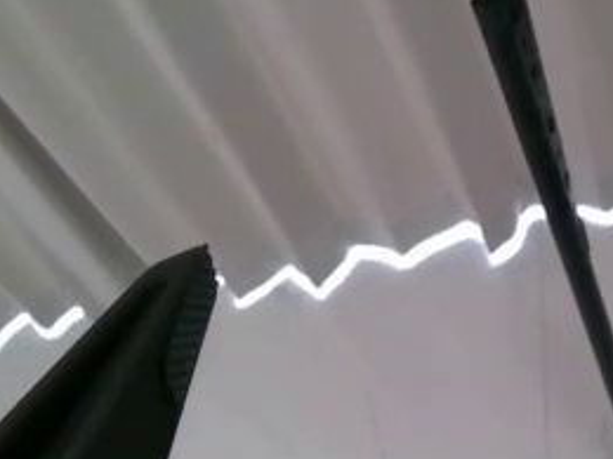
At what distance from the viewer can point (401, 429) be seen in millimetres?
1209

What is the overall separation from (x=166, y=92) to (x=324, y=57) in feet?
0.90

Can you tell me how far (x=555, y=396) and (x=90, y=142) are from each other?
907 mm

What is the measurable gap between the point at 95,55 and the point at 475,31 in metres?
0.60

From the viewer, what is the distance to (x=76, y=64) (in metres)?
1.35

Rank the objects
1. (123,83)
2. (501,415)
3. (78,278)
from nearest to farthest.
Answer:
(501,415)
(123,83)
(78,278)

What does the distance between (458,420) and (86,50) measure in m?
0.83

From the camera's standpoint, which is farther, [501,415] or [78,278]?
[78,278]

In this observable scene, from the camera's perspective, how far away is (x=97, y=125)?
1.42 meters

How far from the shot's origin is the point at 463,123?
1288 mm

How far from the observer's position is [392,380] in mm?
1289

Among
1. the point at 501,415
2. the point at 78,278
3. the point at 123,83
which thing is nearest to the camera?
the point at 501,415

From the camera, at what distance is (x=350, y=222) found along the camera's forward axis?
1497 mm

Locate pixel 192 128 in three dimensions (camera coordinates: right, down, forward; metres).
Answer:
(-0.189, -0.171, 1.397)

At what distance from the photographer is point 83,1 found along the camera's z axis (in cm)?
127.1

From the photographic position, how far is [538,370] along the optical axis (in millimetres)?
1175

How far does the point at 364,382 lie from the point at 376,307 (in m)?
0.17

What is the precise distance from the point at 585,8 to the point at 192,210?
791 millimetres

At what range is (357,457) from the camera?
3.974ft

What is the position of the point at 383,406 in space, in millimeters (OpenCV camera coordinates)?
(127, 293, 1260)

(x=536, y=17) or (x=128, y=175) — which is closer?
(x=536, y=17)

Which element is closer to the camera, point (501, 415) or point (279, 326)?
point (501, 415)

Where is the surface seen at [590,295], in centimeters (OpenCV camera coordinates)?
(26.0, 6.0, 67.7)
